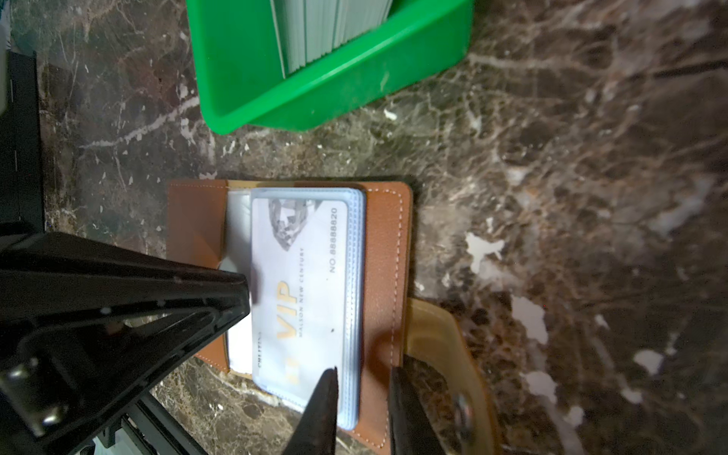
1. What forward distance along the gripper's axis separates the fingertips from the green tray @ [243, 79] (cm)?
5.6 centimetres
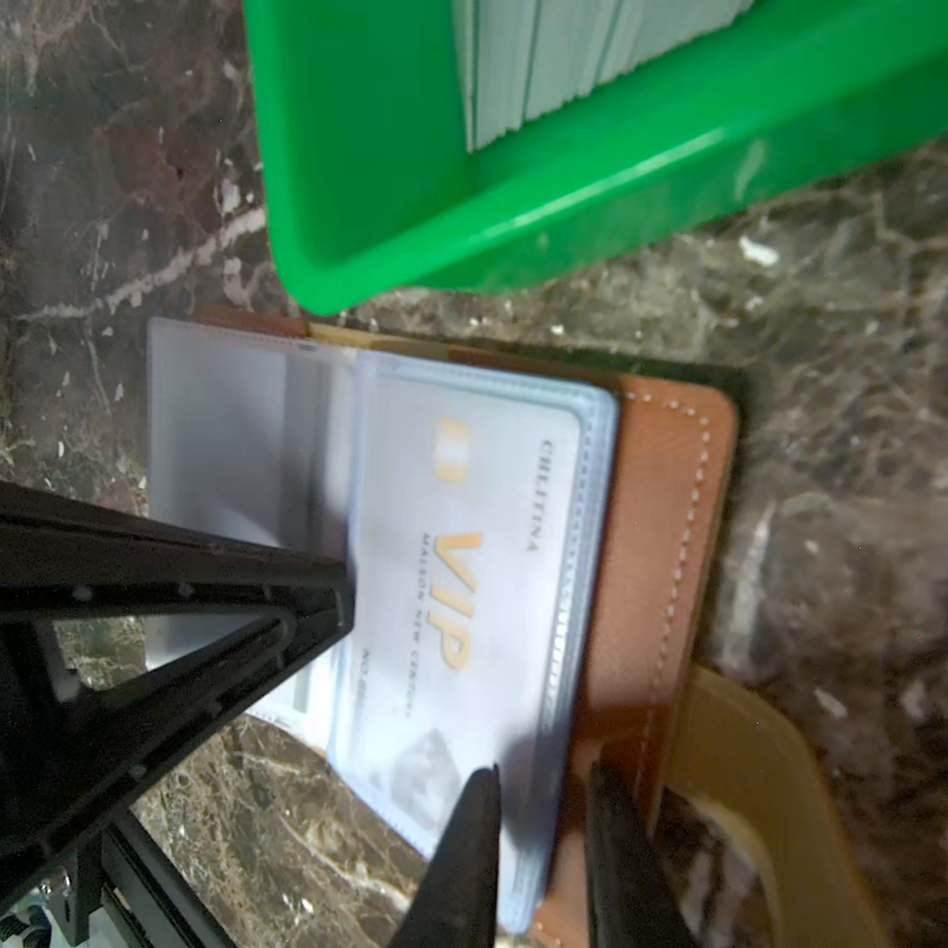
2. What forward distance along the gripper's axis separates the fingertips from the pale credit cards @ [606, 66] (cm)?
4.0 centimetres
